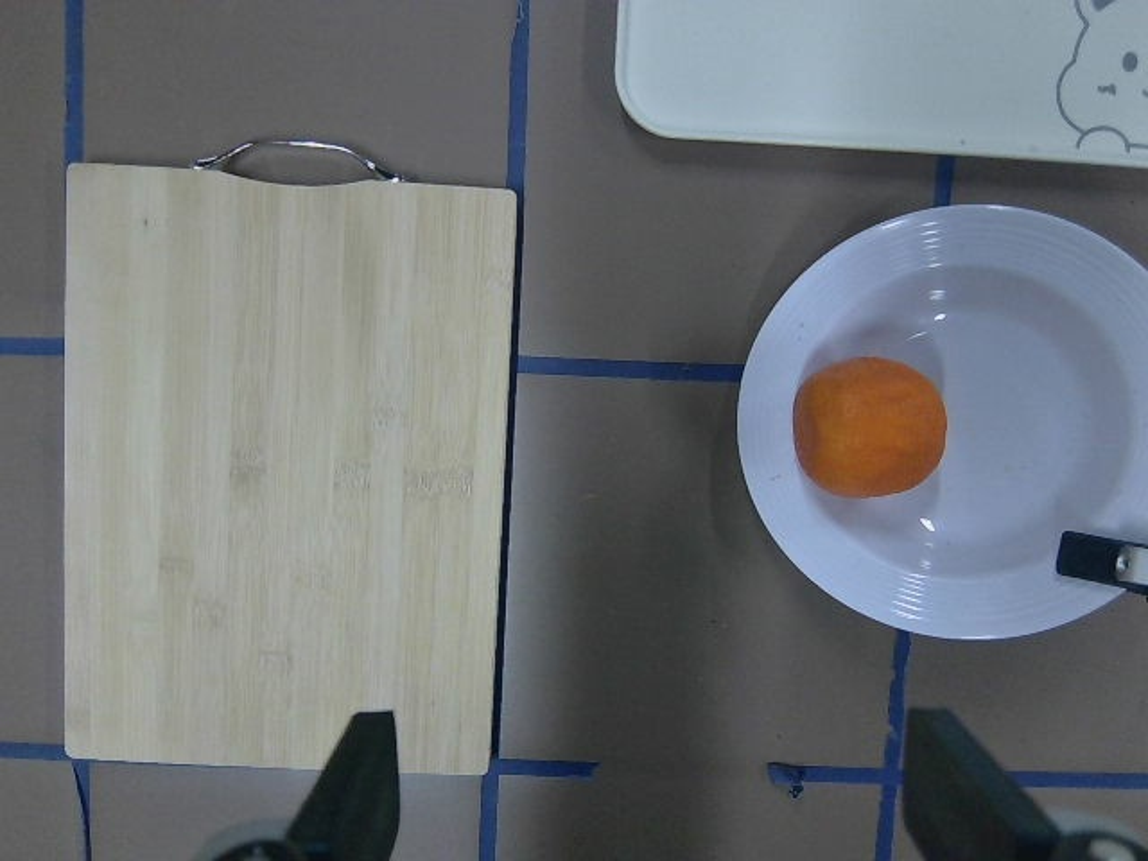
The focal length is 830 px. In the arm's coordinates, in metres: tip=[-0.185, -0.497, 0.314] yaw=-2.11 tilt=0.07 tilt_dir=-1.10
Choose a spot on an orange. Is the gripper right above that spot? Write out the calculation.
Orange: at (870, 422)
Spot straight below the gripper: (583, 505)
Offset right in the picture ≈ 0.147 m
Offset up in the picture ≈ 0.046 m
Picture right, in the arm's axes = (cos(yaw), sin(yaw)) = (cos(-2.11), sin(-2.11)) = (-0.513, -0.858)
Picture up, in the arm's axes = (-sin(yaw), cos(yaw)) = (0.858, -0.513)
Move = offset right × picture right + offset up × picture up = 0.147 × (-0.513, -0.858) + 0.046 × (0.858, -0.513) = (-0.036, -0.150) m
Target = tip + move = (-0.185, -0.497) + (-0.036, -0.150) = (-0.221, -0.647) m
Length of the move = √((-0.036)² + (-0.150)²) = 0.154 m
Lined up (within 0.02 m)? 0.154 ≥ 0.02, so no
